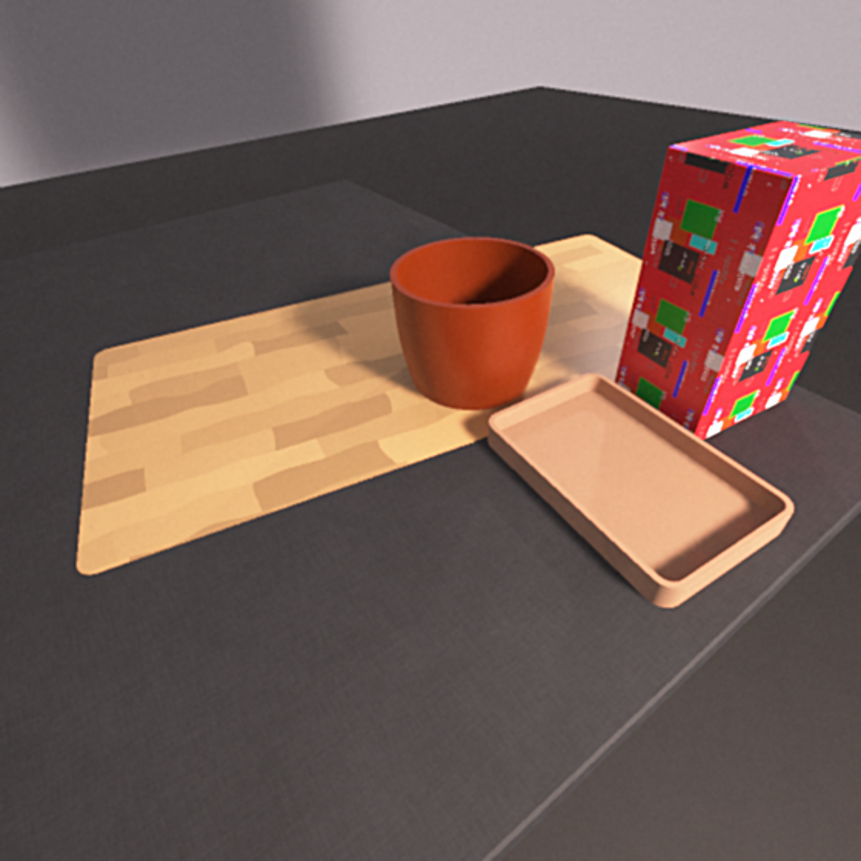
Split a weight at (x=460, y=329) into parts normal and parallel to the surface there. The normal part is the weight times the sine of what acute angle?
1°

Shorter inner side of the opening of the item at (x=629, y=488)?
11.3 centimeters

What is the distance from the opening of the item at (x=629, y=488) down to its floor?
1.7 centimeters

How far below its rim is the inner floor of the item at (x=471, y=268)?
10.4 centimeters

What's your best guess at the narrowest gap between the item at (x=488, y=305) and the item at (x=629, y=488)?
2.0 centimeters

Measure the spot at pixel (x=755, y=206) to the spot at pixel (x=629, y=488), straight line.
19.3 centimeters

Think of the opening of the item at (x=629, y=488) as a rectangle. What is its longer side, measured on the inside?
17.8 centimeters

